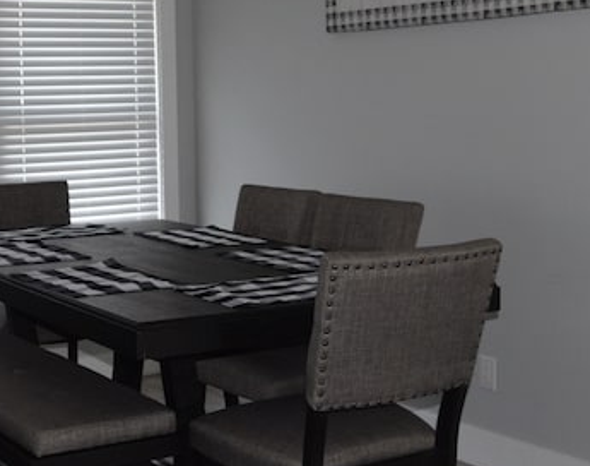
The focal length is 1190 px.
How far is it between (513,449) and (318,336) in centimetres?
185

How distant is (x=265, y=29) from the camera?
5.09m

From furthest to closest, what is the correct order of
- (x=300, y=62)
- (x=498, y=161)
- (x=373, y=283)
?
(x=300, y=62) → (x=498, y=161) → (x=373, y=283)

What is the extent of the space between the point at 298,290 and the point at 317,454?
1.57 ft

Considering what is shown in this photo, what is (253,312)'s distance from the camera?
259 cm

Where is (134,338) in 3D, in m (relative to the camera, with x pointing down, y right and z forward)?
(0.22, -0.33, 2.45)

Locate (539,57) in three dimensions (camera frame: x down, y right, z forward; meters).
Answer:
(-0.56, 0.78, 3.81)

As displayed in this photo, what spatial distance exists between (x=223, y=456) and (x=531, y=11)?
6.10 ft

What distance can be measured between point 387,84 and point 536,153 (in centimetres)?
79

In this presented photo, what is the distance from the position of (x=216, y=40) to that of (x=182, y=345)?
3.13 metres

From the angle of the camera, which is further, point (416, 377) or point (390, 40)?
point (390, 40)

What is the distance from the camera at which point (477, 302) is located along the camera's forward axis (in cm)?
261

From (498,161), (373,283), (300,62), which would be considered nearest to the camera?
(373,283)

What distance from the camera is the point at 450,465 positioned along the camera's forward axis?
2.70 meters

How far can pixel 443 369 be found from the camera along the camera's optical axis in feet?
8.57

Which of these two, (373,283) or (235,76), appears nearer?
(373,283)

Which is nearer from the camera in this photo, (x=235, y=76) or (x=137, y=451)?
(x=137, y=451)

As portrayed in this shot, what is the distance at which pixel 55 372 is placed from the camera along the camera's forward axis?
3.15 m

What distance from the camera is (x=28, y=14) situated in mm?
5150

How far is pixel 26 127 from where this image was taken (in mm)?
5193

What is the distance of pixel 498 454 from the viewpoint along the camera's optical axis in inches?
161

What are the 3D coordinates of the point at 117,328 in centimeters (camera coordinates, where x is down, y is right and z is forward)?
(20, -38, 251)

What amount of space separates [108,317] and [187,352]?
0.63 feet
